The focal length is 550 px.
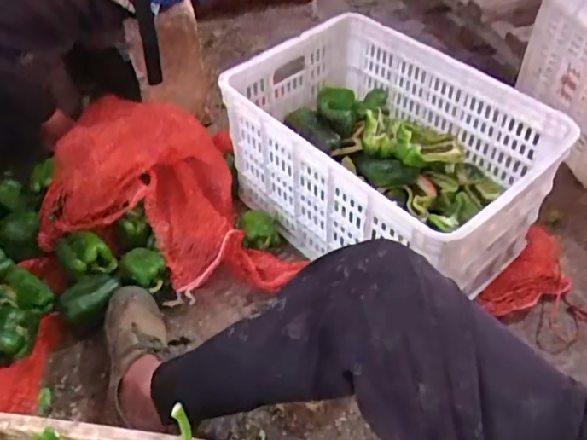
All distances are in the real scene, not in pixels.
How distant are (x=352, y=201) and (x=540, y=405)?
15.43 inches

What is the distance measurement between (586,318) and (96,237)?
0.876 meters

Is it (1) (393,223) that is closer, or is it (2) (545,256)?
(1) (393,223)

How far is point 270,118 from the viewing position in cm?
85.7

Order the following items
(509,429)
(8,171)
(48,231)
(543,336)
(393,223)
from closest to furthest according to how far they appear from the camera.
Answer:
(509,429), (393,223), (543,336), (48,231), (8,171)

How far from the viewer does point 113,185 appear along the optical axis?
42.12 inches

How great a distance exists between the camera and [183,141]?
3.514ft

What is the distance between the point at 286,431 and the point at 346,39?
0.713 meters

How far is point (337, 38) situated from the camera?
1045 mm

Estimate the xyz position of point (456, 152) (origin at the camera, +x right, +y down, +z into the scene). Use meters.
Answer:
(0.298, -0.124, 0.995)

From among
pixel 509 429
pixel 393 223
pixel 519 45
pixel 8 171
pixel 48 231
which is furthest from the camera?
pixel 519 45

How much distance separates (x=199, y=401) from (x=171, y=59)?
28.30 inches

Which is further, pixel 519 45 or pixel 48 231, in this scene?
pixel 519 45

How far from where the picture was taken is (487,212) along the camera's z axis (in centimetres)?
72.5

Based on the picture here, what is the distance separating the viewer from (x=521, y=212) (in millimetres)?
856

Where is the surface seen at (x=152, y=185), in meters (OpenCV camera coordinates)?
(-0.268, -0.066, 1.037)

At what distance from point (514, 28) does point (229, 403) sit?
3.515ft

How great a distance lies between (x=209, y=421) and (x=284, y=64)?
64.4cm

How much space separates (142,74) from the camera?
1186 mm

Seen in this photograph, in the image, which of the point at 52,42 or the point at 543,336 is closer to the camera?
the point at 543,336

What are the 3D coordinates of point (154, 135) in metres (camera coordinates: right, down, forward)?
(-0.271, -0.166, 1.065)

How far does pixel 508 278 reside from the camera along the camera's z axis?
0.943 metres

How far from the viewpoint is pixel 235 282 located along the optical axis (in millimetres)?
983
